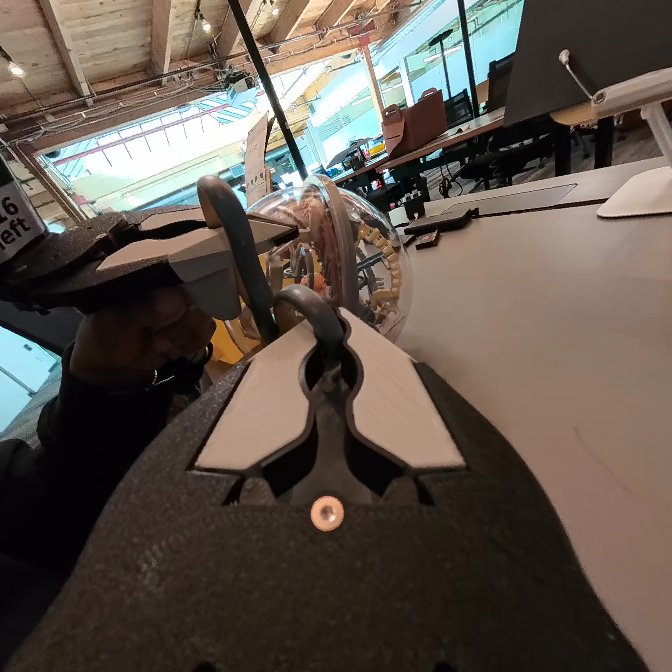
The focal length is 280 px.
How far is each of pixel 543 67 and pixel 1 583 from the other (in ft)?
2.54

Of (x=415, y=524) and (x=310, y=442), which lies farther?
(x=310, y=442)

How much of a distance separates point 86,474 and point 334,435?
0.813 ft

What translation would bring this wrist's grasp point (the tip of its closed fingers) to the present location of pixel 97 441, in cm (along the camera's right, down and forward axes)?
(-22.6, 11.4, 11.4)

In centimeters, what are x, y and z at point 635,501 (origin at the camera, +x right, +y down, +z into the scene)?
(15.6, 8.6, 14.7)

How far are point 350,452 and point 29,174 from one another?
769.6 centimetres

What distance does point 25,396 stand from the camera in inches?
153.85

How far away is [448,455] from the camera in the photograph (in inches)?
2.63

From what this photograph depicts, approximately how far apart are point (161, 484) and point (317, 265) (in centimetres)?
15.9

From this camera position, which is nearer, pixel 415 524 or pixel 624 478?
pixel 415 524

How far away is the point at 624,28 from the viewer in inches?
11.82

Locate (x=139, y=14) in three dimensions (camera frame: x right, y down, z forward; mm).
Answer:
(-2577, -4223, 3703)

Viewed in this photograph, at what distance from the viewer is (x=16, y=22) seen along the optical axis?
120.64 inches

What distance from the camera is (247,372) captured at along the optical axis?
0.300ft

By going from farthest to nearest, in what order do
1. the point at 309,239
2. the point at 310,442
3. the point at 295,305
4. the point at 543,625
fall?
1. the point at 309,239
2. the point at 295,305
3. the point at 310,442
4. the point at 543,625

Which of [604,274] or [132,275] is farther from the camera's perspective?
[604,274]

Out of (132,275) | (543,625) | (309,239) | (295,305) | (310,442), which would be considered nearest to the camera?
(543,625)

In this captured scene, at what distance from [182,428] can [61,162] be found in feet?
24.62

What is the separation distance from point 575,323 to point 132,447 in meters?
0.44

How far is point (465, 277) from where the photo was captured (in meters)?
0.40

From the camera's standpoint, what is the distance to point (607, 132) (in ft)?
4.81

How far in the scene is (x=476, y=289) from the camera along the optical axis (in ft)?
1.20

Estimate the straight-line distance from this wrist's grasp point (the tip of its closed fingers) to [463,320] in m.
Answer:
0.23

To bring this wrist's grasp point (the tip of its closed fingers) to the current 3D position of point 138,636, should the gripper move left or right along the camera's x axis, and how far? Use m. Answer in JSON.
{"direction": "left", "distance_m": 0.027}

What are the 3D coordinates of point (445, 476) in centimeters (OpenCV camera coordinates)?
(2.4, 3.1, 6.3)

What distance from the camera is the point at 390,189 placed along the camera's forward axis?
2.99 metres

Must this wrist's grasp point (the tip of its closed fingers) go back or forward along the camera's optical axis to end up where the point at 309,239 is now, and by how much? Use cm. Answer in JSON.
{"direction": "forward", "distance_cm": 4.3}
